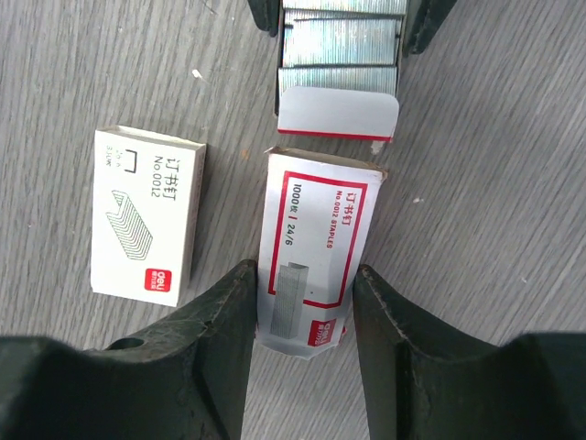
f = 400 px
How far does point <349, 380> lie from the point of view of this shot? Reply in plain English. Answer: The camera is separated from point <349, 380> by 6.6 in.
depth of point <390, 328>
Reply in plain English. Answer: The distance from the camera to point <390, 328> comes out to 3.2 in.
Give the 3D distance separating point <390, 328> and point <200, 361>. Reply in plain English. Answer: The straight-line distance between point <390, 328> and point <200, 361> is 1.5 in.
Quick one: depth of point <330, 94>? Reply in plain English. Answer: The camera is separated from point <330, 94> by 4.5 in.
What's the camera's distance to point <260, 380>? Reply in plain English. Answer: The camera is separated from point <260, 380> by 6.7 in.
